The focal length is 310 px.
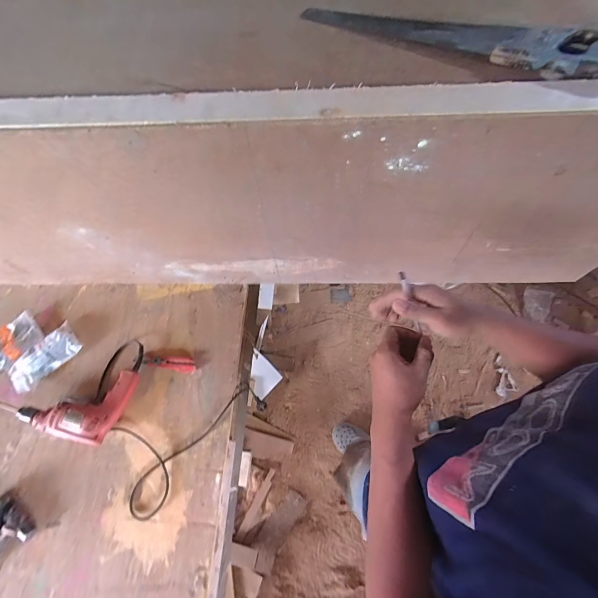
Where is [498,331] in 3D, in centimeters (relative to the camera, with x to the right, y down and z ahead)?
(28.1, 4.5, 44.4)

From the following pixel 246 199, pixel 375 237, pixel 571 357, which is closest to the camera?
pixel 571 357

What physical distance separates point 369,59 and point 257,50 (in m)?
0.193

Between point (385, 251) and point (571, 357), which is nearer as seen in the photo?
point (571, 357)

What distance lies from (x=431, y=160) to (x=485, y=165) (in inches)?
3.62

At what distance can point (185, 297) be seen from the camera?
2.912ft

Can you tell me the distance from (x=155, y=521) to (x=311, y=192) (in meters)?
0.729

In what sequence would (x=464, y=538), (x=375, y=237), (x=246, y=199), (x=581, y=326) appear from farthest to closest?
(x=581, y=326), (x=375, y=237), (x=246, y=199), (x=464, y=538)

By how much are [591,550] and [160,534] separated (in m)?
0.724

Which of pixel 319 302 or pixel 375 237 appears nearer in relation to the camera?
pixel 375 237

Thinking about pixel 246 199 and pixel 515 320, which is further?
pixel 246 199

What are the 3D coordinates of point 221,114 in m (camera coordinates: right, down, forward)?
(-0.119, -0.283, 0.477)

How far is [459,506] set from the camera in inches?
10.86

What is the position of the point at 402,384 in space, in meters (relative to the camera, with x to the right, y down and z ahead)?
(0.142, 0.117, 0.436)

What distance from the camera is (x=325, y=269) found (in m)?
0.823

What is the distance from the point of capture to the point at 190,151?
50.7 centimetres

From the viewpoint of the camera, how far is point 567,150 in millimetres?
481

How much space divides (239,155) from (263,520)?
4.508 feet

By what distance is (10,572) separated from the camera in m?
0.630

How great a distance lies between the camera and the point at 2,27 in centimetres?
65.8

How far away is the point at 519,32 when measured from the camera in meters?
0.501

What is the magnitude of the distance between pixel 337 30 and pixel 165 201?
1.443 ft

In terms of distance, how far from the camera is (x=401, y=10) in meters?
0.764
